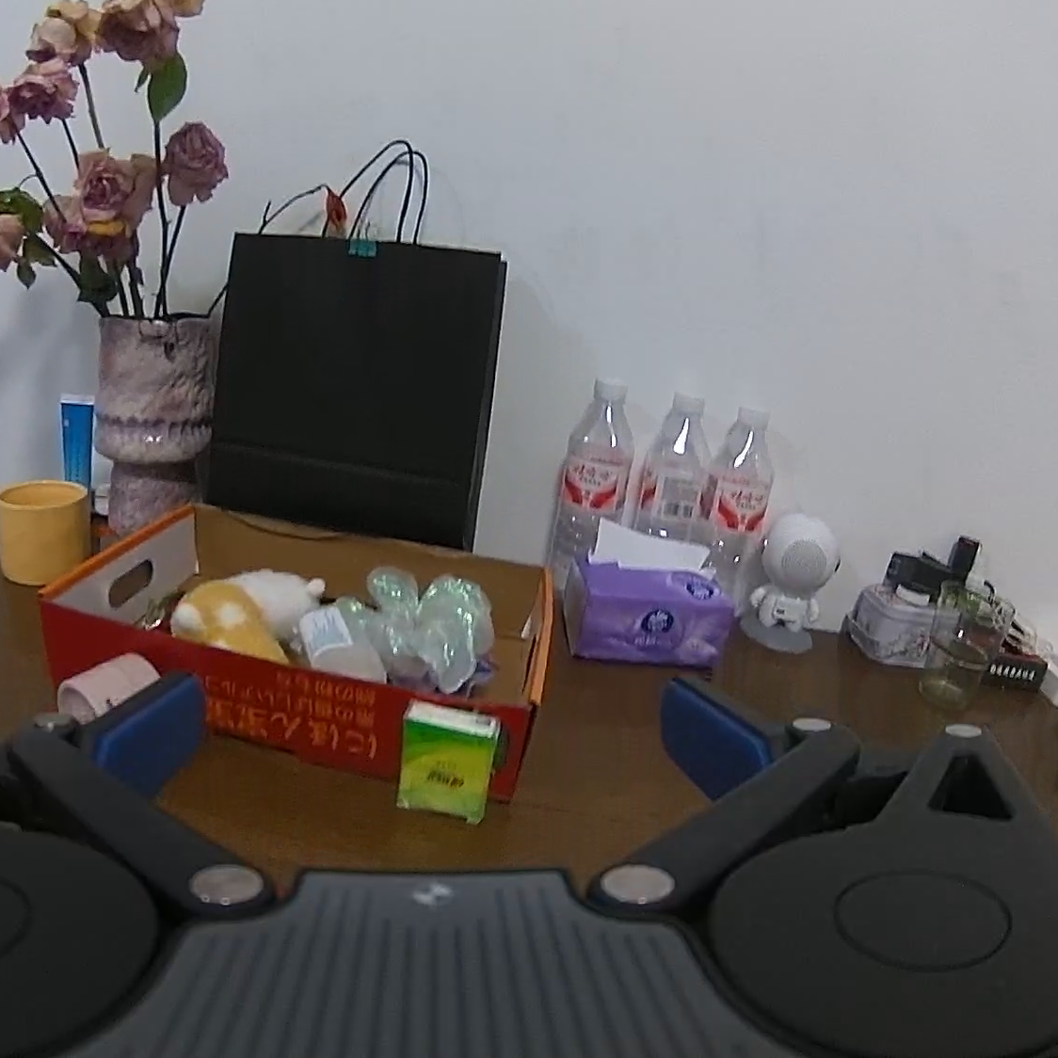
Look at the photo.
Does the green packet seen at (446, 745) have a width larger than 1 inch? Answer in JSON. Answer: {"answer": true}
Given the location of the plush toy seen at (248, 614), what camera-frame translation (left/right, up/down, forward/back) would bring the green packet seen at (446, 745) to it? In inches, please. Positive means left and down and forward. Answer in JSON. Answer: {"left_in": 5.2, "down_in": -2.2, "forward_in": 3.7}
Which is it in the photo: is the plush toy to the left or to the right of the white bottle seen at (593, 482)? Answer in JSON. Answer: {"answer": "left"}
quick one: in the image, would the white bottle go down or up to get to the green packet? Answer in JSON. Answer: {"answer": "down"}
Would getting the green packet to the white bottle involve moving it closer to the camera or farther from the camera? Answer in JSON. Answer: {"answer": "farther"}
